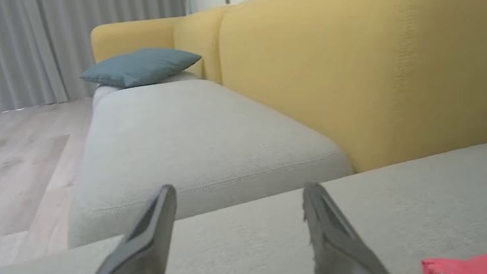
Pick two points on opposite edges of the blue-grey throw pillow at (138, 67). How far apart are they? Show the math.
Actual span ≈ 65.3 cm
Edges: (80, 76), (201, 58)
Span in the image = √((201 − 80)² + (76 − 58)²) = 122 px
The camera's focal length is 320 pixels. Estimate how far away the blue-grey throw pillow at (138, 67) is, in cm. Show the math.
Distance from the camera = focal length × actual span ÷ span in the image = 320 × 65.3 ÷ 122 = 171.3 cm
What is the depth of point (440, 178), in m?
0.423
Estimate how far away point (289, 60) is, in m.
0.901
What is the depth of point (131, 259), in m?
0.073
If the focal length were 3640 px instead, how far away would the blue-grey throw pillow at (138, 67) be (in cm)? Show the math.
Distance from the camera = focal length × actual span ÷ span in the image = 3640 × 65.3 ÷ 122 = 1948.3 cm
